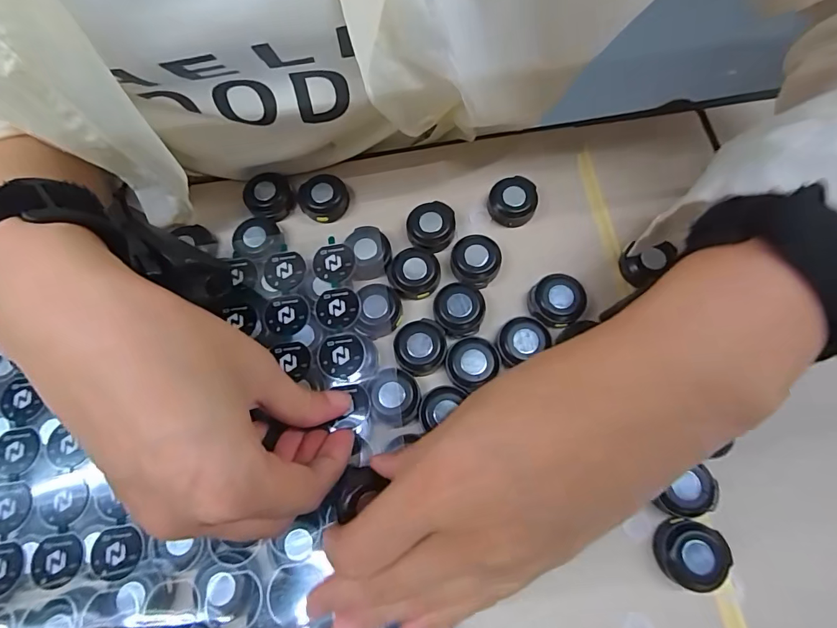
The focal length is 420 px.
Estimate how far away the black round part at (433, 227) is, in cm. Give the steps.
Edges: (433, 201), (433, 253)
Real size ≈ 3.2 cm
Apparent size = 253 - 201 = 52 px
Distance = focal length × real size / apparent size = 420 × 3.2 / 52 = 25.8 cm
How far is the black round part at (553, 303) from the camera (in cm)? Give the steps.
Edges: (527, 300), (587, 300)
Real size ≈ 3.4 cm
Apparent size = 587 - 527 = 60 px
Distance = focal length × real size / apparent size = 420 × 3.4 / 60 = 23.8 cm
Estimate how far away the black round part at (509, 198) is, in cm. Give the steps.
Edges: (512, 176), (512, 228)
Real size ≈ 3.2 cm
Apparent size = 228 - 176 = 52 px
Distance = focal length × real size / apparent size = 420 × 3.2 / 52 = 25.8 cm
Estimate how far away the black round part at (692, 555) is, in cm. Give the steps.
Edges: (653, 554), (731, 554)
Real size ≈ 3.7 cm
Apparent size = 731 - 653 = 78 px
Distance = focal length × real size / apparent size = 420 × 3.7 / 78 = 19.9 cm
